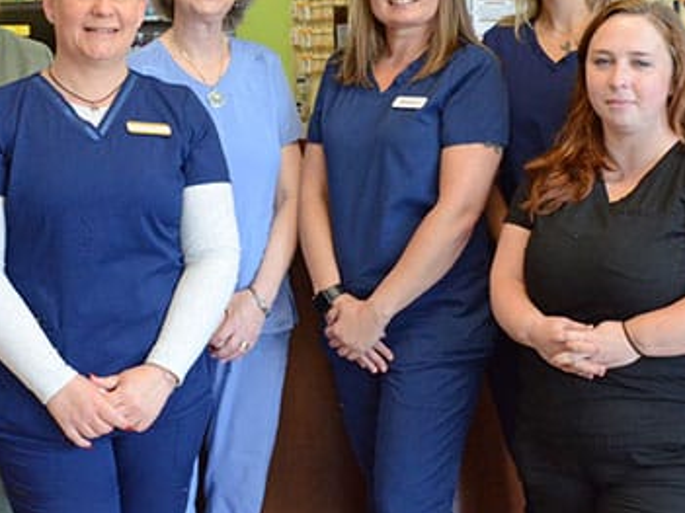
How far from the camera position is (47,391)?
223cm

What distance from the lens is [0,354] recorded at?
225cm

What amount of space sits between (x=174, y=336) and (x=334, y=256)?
0.54 m

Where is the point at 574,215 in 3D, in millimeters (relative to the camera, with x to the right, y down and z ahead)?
(398, -71, 2355)

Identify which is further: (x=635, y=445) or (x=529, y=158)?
(x=529, y=158)

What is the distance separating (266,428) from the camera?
289 centimetres

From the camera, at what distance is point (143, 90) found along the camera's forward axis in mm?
2354

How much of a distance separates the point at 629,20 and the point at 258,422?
44.8 inches

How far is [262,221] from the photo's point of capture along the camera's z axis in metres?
2.77

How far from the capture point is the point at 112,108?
231cm

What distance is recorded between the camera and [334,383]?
3.02 metres

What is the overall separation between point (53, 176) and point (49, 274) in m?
0.16

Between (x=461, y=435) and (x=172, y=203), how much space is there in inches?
32.2

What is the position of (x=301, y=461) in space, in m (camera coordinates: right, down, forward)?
(-0.10, 0.48, 3.19)

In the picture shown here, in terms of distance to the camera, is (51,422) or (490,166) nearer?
(51,422)

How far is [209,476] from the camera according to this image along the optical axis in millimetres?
2880

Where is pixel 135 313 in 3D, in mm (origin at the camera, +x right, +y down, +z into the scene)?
(-352, 96, 2306)

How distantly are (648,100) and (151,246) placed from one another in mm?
881

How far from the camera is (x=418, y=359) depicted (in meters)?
2.69

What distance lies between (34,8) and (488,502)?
2.72 m

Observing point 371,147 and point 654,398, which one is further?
point 371,147
